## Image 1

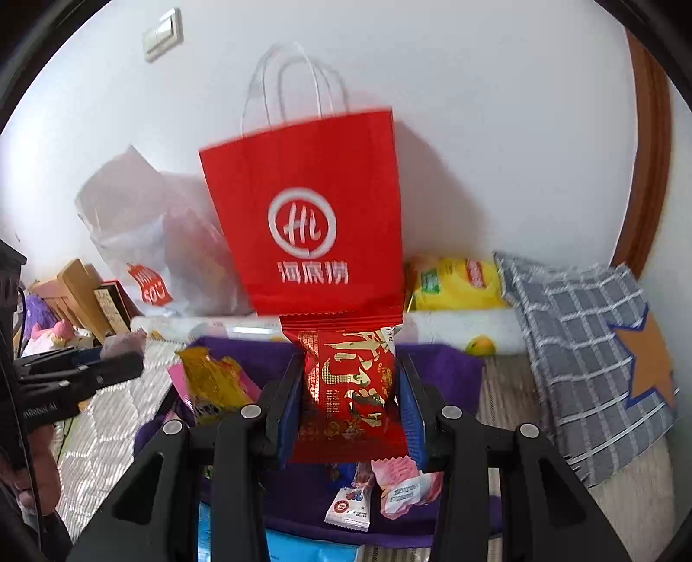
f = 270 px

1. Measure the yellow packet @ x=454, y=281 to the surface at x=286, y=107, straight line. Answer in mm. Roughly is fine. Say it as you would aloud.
Three hundred thirty-four millimetres.
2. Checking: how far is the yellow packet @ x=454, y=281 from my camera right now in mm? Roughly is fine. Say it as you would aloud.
Three hundred forty-seven millimetres.
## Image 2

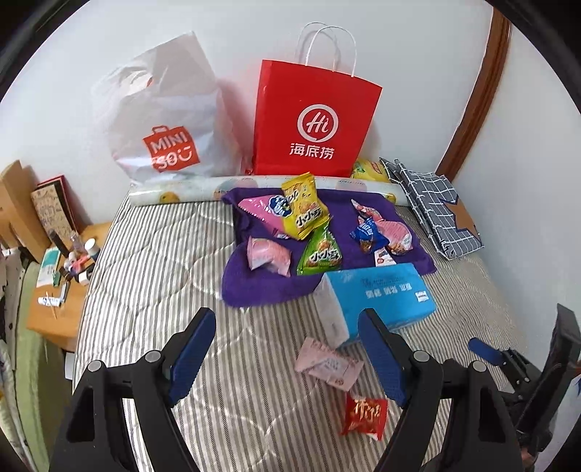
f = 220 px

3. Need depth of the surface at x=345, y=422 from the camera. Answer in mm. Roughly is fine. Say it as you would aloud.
One hundred eighty millimetres.
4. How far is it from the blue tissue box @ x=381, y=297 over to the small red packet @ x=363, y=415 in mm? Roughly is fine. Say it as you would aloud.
One hundred forty-one millimetres.
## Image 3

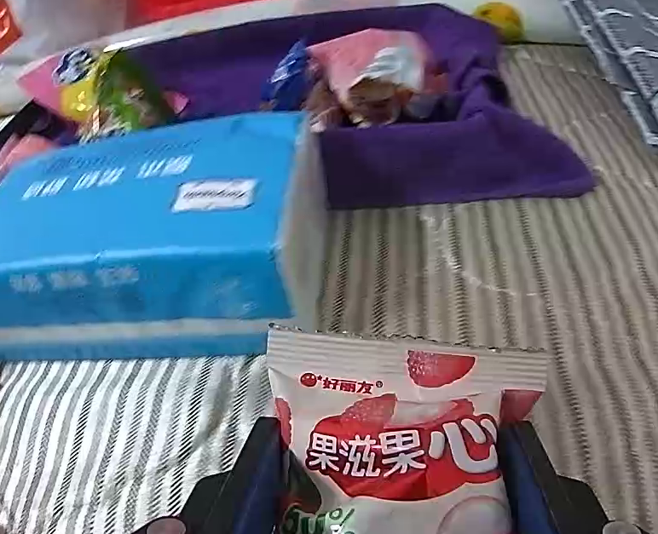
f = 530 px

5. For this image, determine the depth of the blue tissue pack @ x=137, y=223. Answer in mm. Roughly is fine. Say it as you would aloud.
One hundred sixty-two millimetres.
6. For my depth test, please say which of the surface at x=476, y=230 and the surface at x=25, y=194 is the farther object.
The surface at x=476, y=230.
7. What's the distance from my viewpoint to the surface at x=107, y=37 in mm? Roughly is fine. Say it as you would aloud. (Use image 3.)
Four hundred twelve millimetres.
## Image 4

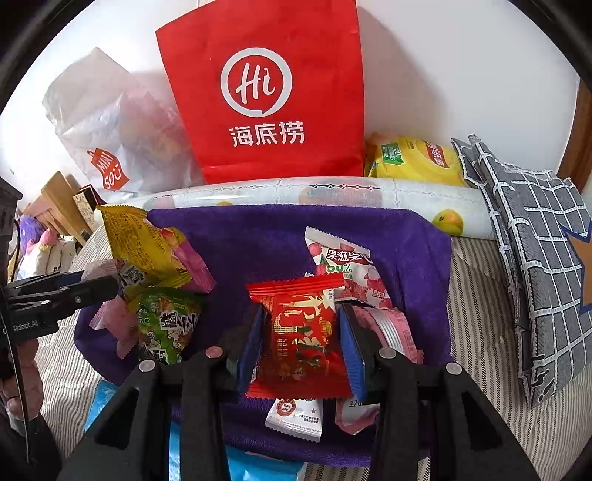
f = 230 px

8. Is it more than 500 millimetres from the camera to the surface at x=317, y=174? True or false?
False.
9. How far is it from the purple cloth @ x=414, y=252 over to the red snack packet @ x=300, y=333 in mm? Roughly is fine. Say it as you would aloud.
One hundred thirty-one millimetres.
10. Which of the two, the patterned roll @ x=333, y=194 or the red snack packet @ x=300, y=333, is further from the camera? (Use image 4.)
The patterned roll.
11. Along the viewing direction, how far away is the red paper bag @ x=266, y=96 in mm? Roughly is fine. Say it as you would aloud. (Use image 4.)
One hundred ninety-eight millimetres.
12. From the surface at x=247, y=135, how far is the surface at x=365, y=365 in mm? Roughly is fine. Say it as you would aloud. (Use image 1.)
Two hundred sixty-four millimetres.
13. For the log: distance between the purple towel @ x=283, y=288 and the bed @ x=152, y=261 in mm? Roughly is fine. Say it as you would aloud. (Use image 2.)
Two hundred three millimetres.
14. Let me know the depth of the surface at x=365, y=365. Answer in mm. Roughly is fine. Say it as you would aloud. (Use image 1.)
One hundred three millimetres.
